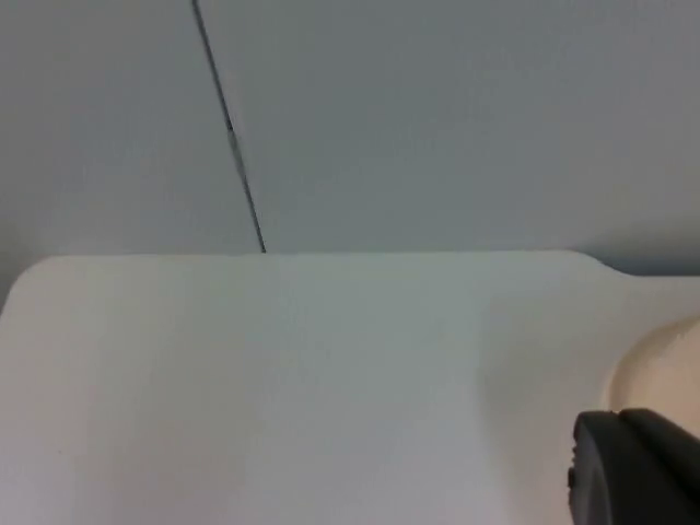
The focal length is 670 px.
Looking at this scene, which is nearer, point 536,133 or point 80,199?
point 536,133

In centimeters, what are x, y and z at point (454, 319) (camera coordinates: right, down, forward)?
(8.2, 3.7, 54.7)

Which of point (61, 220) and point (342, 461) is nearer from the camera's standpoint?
point (342, 461)

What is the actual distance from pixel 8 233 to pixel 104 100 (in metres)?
0.197

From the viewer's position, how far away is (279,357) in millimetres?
535

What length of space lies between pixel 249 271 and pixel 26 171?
189mm

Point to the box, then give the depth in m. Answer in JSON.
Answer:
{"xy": [662, 366], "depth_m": 0.329}

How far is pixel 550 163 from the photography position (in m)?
0.495

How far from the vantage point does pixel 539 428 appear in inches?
19.25

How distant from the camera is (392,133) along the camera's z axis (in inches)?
18.55

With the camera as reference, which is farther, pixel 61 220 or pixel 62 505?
pixel 61 220

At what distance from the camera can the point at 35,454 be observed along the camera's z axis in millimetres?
497

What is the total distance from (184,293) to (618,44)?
0.382 m

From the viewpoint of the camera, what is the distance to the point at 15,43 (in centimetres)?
41.1

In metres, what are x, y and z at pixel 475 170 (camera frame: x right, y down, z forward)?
(0.090, -0.078, 0.502)

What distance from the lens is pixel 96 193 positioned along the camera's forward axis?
52.9 centimetres

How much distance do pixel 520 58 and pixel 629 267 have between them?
26.8 centimetres

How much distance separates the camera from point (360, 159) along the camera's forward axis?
19.41 inches
